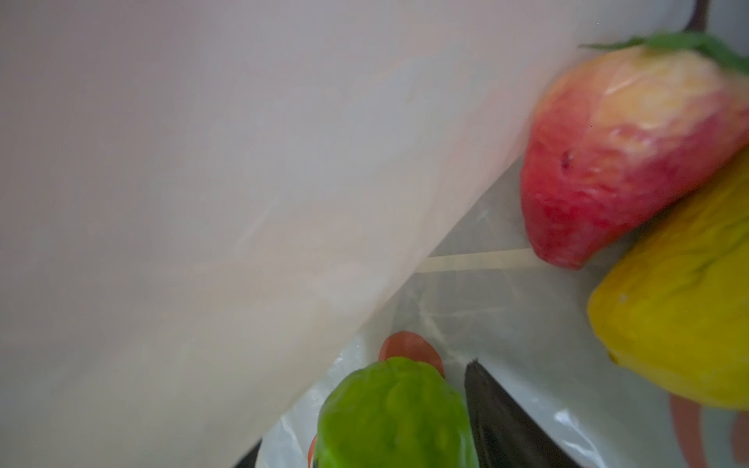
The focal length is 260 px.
How much do I need to move up or down, in my own frame, to center the gripper on the red-pink fruit at (641, 122)?
0.079 m up
How much do I need to move up or down, in my own frame, to center the gripper on the green fruit at (393, 415)?
0.017 m down
How much do I need to move up or down, in my own frame, to center the gripper on the yellow-green fruit at (669, 303)?
0.037 m up
left or right of the gripper, the green fruit at (393, 415)?
right
remaining gripper advance to the red-pink fruit at (641, 122)?
0.009 m
